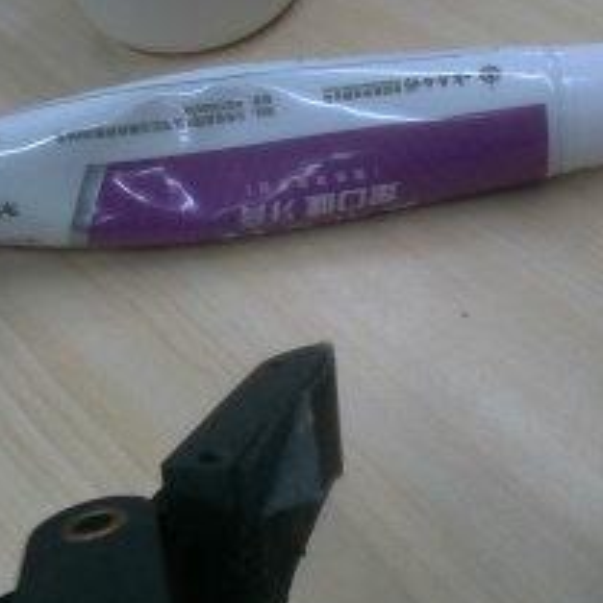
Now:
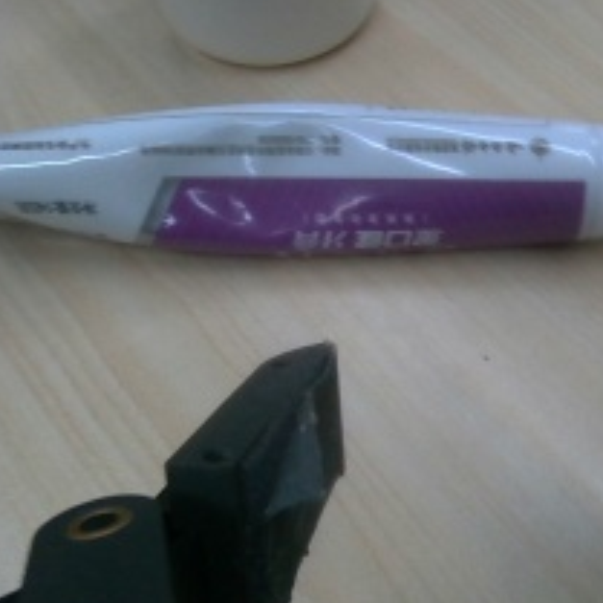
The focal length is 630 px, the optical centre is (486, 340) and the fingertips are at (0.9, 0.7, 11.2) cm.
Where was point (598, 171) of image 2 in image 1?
[557, 91]
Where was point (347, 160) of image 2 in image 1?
[284, 120]
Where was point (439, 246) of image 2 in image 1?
[399, 203]
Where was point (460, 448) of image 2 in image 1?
[447, 414]
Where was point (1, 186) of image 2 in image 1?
out of view
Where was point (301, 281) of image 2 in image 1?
[256, 263]
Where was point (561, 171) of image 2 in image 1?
[516, 97]
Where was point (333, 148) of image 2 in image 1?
[266, 109]
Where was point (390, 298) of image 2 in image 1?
[355, 267]
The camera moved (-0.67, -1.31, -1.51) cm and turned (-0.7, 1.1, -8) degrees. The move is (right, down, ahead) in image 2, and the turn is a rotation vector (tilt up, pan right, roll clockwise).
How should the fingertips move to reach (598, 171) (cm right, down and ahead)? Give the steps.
Same point in image 1: (557, 91)
Lens distortion: small
Without the rotation = (557, 91) rotated by (0.7, -1.1, 8) degrees = (580, 94)
Parallax in y = 94 − 171 = -77 px
Pixels from centre = 94 − 340 = -246 px
Depth = (focal length × move down − pixels from centre × move ahead) ÷ parallax = (630 × (-1.31) − (-246) × (-1.51)) ÷ (-77) = (-825.3 − 371.46) ÷ (-77) = -1196.76 ÷ (-77) = 15.5 cm
Right of the camera = (x − centre x) × depth ÷ focal length = (598 − 486) × 15.5 ÷ 630 = 2.8 cm
Down from the camera = (y − centre y) × depth ÷ focal length = (171 − 340) × 15.5 ÷ 630 = -4.2 cm
Offset = (right, down, depth) − fingertips = (2.8, -4.2, 15.5) − (0.9, 0.7, 11.2) = (1.9, -4.9, 4.3) cm
Between the fingers? no
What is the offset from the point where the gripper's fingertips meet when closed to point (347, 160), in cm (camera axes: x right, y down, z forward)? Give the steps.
Same point in image 1: (284, 120)
Lens distortion: small
Without the rotation = (284, 120) rotated by (0.7, -1.1, 8) degrees = (303, 83)
Parallax in y = 83 − 160 = -77 px
Pixels from centre = 83 − 340 = -257 px
Depth = (focal length × move down − pixels from centre × move ahead) ÷ parallax = (630 × (-1.31) − (-257) × (-1.51)) ÷ (-77) = (-825.3 − 388.07) ÷ (-77) = -1213.37 ÷ (-77) = 15.8 cm
Right of the camera = (x − centre x) × depth ÷ focal length = (347 − 486) × 15.8 ÷ 630 = -3.5 cm
Down from the camera = (y − centre y) × depth ÷ focal length = (160 − 340) × 15.8 ÷ 630 = -4.5 cm
Offset = (right, down, depth) − fingertips = (-3.5, -4.5, 15.8) − (0.9, 0.7, 11.2) = (-4.4, -5.2, 4.6) cm
Between the fingers? no
